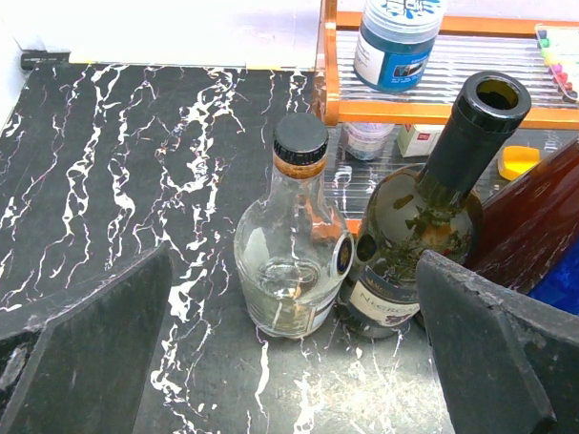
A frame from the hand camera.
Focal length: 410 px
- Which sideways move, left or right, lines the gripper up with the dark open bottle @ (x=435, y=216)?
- Right
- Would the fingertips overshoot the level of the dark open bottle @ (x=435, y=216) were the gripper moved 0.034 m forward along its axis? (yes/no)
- No
